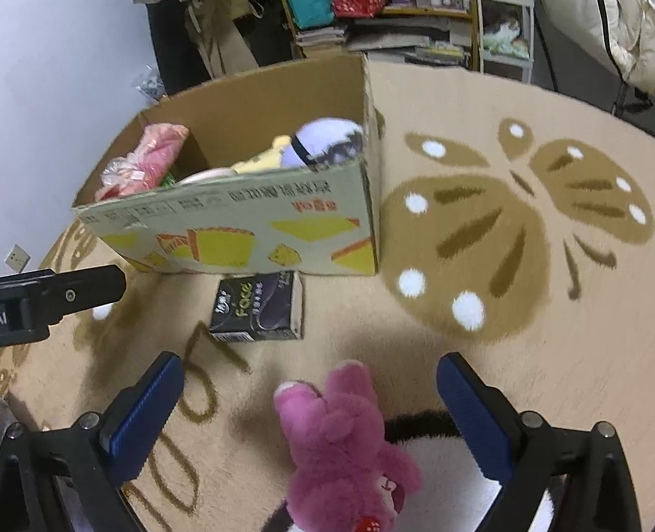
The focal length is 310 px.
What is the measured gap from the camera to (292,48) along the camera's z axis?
1003 mm

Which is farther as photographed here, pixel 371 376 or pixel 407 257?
pixel 407 257

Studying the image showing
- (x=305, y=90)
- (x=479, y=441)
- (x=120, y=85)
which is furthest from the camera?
(x=120, y=85)

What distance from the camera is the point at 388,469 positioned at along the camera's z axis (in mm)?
139

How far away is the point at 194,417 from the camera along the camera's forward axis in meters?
0.191

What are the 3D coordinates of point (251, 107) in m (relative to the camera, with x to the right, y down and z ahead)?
(-0.070, -0.151, 0.258)

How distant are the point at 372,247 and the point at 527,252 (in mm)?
133

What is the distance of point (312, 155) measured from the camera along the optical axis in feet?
0.597

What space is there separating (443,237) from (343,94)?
0.148m

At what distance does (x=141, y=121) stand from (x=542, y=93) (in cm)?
56.9

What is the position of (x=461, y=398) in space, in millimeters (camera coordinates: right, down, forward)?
(44, 43, 87)

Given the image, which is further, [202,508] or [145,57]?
[145,57]

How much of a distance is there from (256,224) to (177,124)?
192mm

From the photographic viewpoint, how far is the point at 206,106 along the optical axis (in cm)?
25.7

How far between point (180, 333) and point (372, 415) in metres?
0.170

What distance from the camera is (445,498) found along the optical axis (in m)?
0.135

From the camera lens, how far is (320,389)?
19.1 cm

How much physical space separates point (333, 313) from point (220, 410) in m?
0.109

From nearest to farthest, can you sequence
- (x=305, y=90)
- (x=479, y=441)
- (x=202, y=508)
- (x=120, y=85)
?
(x=479, y=441) < (x=202, y=508) < (x=305, y=90) < (x=120, y=85)

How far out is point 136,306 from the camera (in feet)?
0.841

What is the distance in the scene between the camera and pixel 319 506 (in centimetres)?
12.0

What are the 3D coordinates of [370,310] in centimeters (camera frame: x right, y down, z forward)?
(3.1, 3.1, 21.6)
